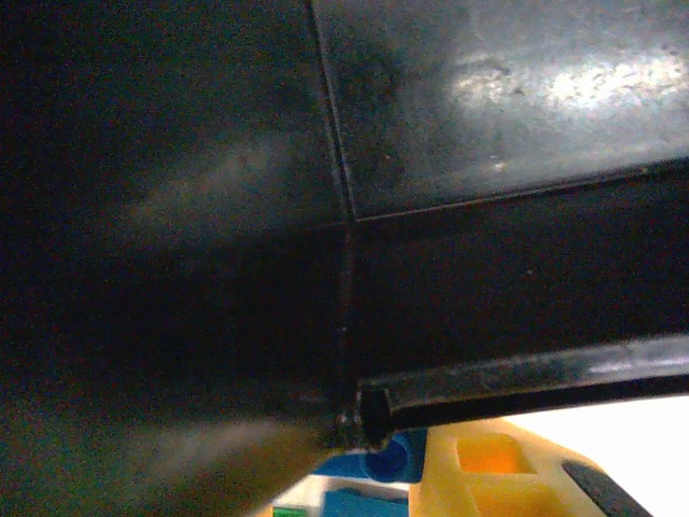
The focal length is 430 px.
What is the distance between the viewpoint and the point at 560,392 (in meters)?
0.06

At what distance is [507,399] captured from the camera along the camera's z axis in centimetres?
6.2

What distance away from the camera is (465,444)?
0.07 metres

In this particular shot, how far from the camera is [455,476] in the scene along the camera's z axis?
60 millimetres

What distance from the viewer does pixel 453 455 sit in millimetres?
67

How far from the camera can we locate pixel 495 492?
0.188 feet

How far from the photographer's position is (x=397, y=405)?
63 mm
